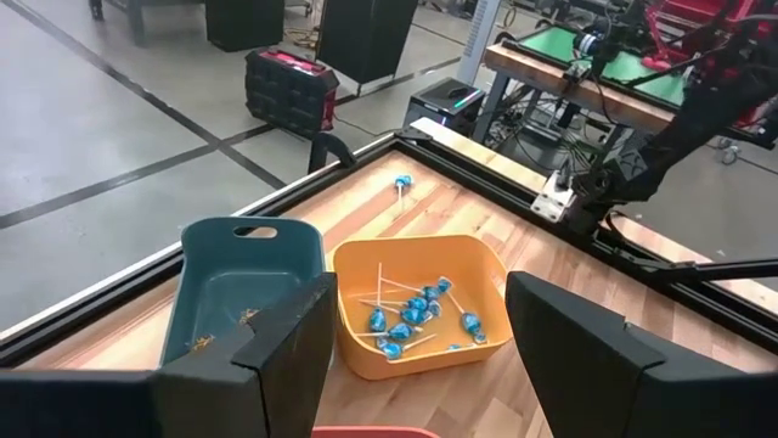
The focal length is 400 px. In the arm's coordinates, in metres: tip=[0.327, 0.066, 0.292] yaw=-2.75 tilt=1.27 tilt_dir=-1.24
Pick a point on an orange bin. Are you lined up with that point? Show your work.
Orange bin: pixel (419, 262)
Where the gripper would land if lowered straight down: below the image
Offset right in the image ≈ 0.077 m
Offset up in the image ≈ 0.288 m
Image right, in the arm's axes = (cos(yaw), sin(yaw)) = (cos(-2.75), sin(-2.75)) = (-0.924, -0.382)
Image up, in the arm's axes = (-sin(yaw), cos(yaw)) = (0.382, -0.924)
Move = offset right * image right + offset up * image up = 0.077 * (-0.924, -0.382) + 0.288 * (0.382, -0.924) = (0.039, -0.296) m
Goal = tip + move = (0.327, 0.066) + (0.039, -0.296) = (0.366, -0.230) m
Distance to move = sqrt(0.039^2 + (-0.296)^2) = 0.299 m
Lined up (within 0.02 m)? 0.299 >= 0.02, so no
